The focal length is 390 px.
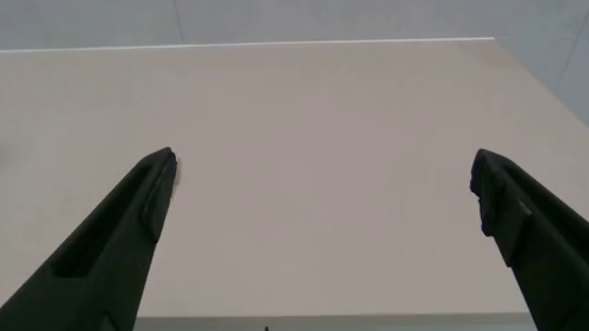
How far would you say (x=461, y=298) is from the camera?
0.325 metres

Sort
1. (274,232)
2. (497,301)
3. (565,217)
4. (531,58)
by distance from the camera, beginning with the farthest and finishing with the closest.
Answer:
1. (531,58)
2. (274,232)
3. (497,301)
4. (565,217)

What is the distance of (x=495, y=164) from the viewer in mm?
113

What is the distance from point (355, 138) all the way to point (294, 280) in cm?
21.8

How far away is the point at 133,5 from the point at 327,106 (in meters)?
0.466

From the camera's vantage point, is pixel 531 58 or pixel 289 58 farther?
pixel 531 58

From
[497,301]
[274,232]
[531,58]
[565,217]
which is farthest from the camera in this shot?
[531,58]

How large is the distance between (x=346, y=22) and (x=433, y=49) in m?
0.180

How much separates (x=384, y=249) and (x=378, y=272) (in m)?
0.027

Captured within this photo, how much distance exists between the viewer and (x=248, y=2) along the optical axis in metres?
0.744

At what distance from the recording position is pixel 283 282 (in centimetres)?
34.3

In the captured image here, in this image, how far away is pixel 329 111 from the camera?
21.38 inches

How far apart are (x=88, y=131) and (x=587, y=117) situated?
3.413 feet

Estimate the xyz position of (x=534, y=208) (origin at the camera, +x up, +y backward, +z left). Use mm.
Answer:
(-11, -94, -59)

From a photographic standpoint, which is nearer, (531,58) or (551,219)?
(551,219)

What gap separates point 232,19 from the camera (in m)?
0.766

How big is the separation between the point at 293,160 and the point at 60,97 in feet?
1.301

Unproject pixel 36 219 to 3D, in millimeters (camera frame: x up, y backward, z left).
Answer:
(-57, -410, 273)

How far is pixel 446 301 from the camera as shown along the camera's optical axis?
32.3cm

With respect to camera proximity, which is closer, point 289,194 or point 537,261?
point 537,261

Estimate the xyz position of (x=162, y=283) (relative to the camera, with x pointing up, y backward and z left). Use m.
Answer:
(-0.106, -0.345, 0.118)

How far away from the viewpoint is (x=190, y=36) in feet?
2.572

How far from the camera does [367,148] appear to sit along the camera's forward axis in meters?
0.480
